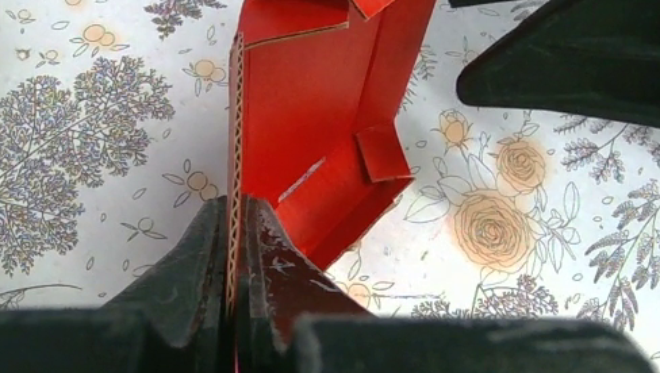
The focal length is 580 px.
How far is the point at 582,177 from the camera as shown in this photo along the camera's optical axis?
0.325m

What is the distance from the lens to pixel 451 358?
0.034 metres

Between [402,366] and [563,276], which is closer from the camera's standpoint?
[402,366]

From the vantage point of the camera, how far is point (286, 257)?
0.101 m

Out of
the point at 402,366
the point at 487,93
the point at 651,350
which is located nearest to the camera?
the point at 402,366

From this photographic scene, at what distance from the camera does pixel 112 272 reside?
249 millimetres

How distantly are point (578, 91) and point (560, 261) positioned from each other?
0.406 ft

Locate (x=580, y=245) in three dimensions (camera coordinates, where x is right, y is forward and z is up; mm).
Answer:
(123, 312, -28)

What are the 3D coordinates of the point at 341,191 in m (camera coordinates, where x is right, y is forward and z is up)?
(0.004, 0.278, -0.002)

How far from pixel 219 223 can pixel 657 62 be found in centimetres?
15.5

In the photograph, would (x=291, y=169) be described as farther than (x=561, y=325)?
Yes

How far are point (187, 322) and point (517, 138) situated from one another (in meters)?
0.280

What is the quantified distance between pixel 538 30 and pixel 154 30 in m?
0.187

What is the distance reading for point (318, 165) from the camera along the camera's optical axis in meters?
0.277

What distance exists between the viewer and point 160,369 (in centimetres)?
4.3

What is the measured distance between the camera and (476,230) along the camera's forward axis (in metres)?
0.300

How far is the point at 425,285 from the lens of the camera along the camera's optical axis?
0.284m

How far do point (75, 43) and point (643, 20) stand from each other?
241 millimetres

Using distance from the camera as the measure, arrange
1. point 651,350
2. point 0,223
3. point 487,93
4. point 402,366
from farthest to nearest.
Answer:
point 651,350, point 0,223, point 487,93, point 402,366

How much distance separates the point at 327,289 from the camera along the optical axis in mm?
89

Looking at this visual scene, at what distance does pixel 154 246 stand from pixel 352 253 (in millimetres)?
91

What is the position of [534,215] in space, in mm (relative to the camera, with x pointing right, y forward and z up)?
(101, 311, -14)
